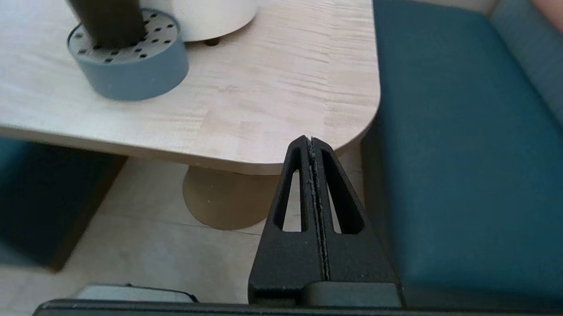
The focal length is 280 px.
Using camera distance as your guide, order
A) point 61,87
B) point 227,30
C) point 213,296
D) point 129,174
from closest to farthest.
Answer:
point 61,87 < point 227,30 < point 213,296 < point 129,174

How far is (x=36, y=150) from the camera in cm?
67.5

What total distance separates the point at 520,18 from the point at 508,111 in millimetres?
475

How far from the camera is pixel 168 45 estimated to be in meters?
0.312

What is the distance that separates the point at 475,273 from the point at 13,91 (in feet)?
2.576

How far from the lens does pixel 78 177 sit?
84.5cm

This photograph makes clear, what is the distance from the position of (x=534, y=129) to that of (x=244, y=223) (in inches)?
35.93

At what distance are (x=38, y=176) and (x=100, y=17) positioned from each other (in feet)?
2.054

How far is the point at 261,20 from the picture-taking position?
450 millimetres

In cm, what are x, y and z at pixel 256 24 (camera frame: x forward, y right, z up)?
(44.2, -4.3, 21.3)

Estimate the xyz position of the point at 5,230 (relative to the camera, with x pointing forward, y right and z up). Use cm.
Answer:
(64.7, -64.2, -16.4)

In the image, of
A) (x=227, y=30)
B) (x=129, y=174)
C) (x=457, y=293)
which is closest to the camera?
(x=227, y=30)

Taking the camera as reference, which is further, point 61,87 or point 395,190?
point 395,190

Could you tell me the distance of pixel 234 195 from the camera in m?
1.065

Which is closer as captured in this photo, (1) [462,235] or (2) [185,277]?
(1) [462,235]

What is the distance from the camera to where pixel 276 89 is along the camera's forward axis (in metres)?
0.352

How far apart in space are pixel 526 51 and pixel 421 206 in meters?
0.810

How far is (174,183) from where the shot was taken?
1088mm

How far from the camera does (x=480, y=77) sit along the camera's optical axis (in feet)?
2.948

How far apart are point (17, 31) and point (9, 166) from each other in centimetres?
37.8

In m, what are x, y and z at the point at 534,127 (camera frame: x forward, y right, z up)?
(0.775, 0.695, 0.089)

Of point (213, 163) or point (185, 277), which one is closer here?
point (213, 163)

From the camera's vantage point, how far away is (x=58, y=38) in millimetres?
396
